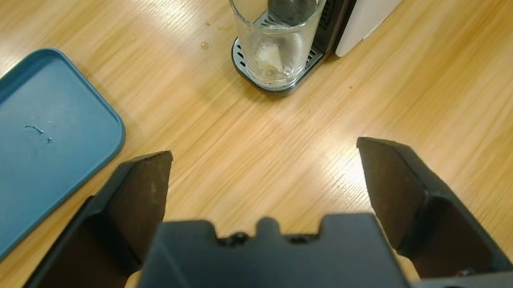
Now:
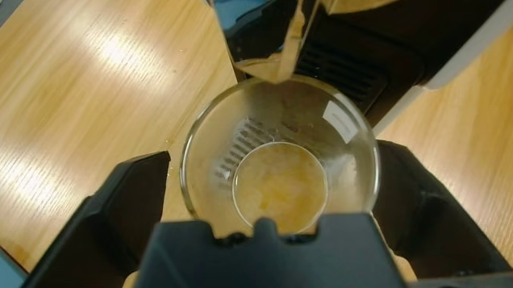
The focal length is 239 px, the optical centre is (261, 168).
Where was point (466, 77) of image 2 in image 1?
[422, 35]
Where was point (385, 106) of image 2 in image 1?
out of view
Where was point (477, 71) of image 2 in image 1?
[432, 33]
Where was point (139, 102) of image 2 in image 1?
out of view
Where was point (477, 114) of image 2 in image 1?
[421, 60]
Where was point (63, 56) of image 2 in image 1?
out of view
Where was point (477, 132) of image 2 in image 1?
[416, 71]
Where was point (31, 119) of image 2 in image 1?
out of view
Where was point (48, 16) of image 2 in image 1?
out of view
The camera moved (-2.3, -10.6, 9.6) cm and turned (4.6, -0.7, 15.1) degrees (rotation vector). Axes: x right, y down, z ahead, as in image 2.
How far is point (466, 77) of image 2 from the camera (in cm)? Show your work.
Same point in image 1: (422, 35)
Lens distortion: small
With the camera's turn undone = (422, 35) rotated by (-4.6, 0.7, -15.1) degrees = (382, 23)
Disparity in x = 382 − 466 = -84 px
Pixels from centre = 382 − 261 = 121 px
Depth = (focal length × move right − pixels from centre × move ahead) ÷ disparity = (239 × (-2.3) − 121 × 9.6) ÷ (-84) = (-549.7 − 1161.6) ÷ (-84) = -1711.3 ÷ (-84) = 20.4 cm
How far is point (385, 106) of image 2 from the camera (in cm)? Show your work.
Same point in image 1: out of view, so can't triangulate
Depth by eye ≈ 10.4 cm
